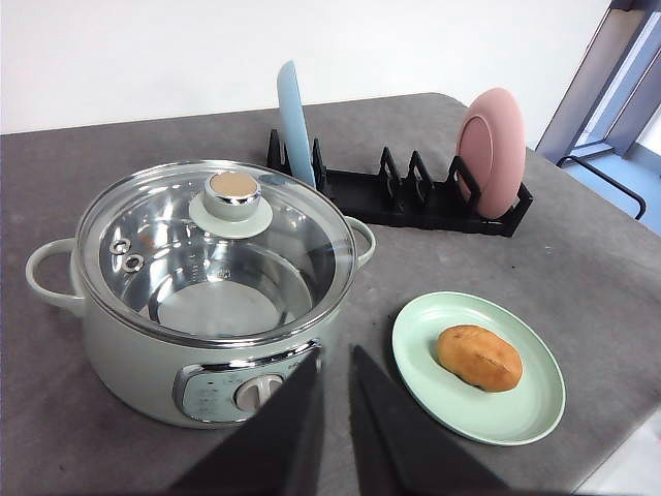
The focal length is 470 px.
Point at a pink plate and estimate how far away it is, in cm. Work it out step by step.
Location: (490, 142)
Edges: (491, 89), (491, 218)
Apparent size = 218 − 89 = 129 px
Physical size ≈ 19.6 cm
Depth = focal length × physical size ÷ apparent size = 470 × 19.6 ÷ 129 = 71.4 cm
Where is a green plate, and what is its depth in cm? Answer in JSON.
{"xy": [520, 415], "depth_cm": 52.5}
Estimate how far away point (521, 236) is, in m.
0.807
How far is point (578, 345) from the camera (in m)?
0.634
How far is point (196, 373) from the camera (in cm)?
34.5
